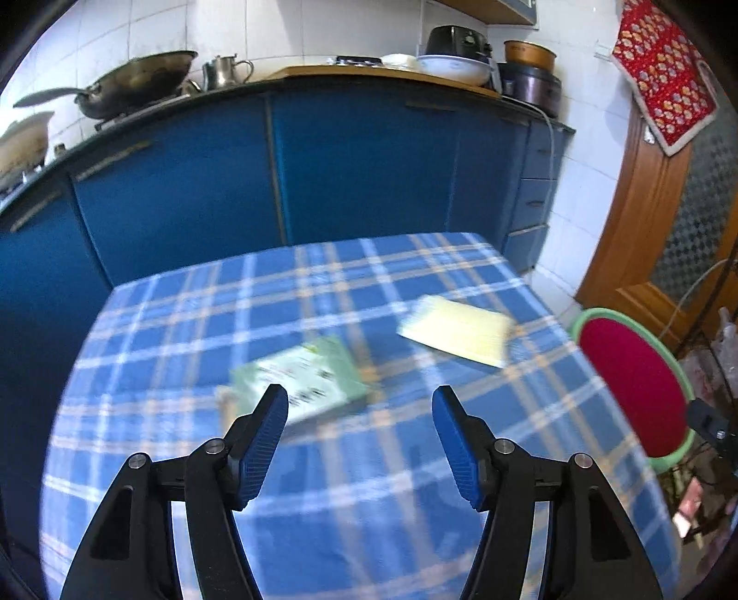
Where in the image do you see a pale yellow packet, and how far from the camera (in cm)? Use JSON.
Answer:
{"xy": [457, 330], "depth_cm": 22.0}

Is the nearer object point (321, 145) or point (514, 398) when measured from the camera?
point (514, 398)

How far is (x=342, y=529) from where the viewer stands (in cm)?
13.4

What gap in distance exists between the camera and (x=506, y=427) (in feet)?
0.58

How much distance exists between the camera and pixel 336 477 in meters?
0.16

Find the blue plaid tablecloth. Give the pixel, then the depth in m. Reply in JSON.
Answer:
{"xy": [194, 333], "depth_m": 0.252}

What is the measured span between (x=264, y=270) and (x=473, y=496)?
0.32m

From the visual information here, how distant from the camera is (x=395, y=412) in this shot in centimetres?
19.3

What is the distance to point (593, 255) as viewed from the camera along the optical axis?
963 mm

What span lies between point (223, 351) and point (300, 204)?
1.275ft

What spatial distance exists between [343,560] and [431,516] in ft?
0.20

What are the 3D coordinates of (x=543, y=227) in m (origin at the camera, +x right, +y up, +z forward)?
(0.870, 0.422, 1.126)

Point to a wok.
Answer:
(134, 86)

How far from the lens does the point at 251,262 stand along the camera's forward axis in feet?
1.12

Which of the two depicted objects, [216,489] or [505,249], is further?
[505,249]

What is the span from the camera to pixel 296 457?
0.554 feet

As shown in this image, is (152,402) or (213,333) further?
(213,333)

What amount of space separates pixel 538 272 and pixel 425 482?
149.8 cm

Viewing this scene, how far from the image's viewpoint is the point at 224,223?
47.2 cm

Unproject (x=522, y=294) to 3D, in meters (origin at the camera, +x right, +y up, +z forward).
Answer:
(0.182, 0.024, 0.287)
